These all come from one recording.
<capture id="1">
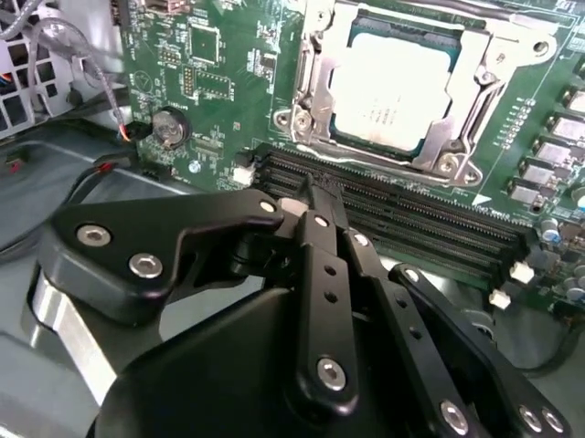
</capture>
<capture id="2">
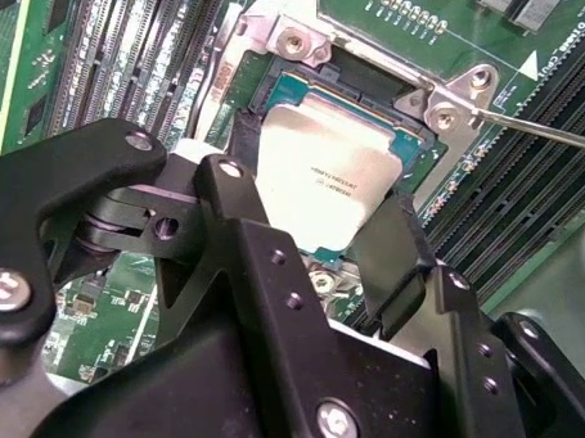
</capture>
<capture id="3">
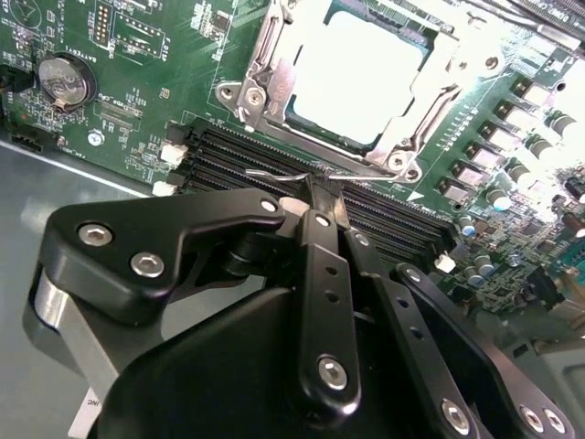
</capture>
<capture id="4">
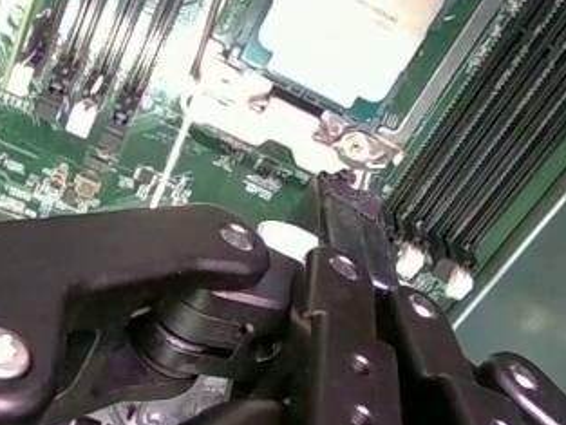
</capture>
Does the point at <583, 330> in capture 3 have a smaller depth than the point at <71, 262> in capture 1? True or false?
False
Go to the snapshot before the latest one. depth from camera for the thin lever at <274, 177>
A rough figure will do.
18 cm
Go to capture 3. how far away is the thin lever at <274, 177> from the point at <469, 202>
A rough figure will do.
10 cm
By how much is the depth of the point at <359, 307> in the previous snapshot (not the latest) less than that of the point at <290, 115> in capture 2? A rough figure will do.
3 cm
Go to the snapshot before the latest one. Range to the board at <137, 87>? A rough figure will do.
16 cm
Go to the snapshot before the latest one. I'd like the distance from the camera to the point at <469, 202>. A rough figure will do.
18 cm
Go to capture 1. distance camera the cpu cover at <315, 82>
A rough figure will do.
16 cm
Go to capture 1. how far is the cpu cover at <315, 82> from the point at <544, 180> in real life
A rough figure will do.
10 cm
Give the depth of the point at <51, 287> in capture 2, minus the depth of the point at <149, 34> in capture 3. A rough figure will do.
-8 cm
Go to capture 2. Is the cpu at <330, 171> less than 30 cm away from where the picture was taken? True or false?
True
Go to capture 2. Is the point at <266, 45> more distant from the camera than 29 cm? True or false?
False
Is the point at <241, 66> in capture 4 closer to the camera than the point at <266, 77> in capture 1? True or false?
False
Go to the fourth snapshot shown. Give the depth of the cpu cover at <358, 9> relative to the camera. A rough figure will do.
21 cm
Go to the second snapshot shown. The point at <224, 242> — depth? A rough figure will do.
9 cm
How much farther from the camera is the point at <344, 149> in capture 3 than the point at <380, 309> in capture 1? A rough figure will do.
7 cm
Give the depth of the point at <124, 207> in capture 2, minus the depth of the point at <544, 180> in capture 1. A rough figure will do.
-5 cm
